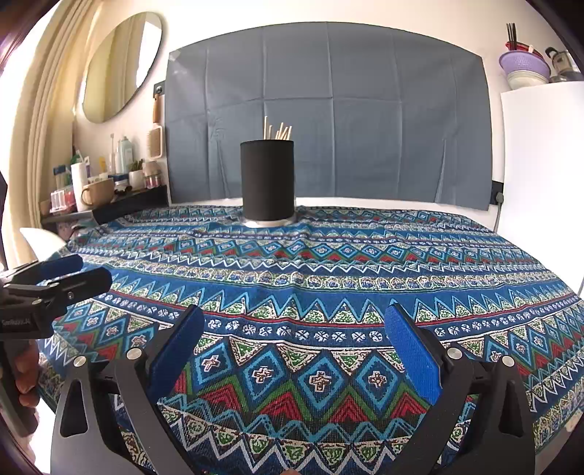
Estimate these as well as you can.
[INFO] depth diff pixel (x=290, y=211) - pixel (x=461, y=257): 172 mm
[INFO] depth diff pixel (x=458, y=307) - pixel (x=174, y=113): -452 mm
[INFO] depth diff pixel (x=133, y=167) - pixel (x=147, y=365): 613 mm
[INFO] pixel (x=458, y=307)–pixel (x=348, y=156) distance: 542 mm
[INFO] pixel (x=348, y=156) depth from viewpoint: 610 mm
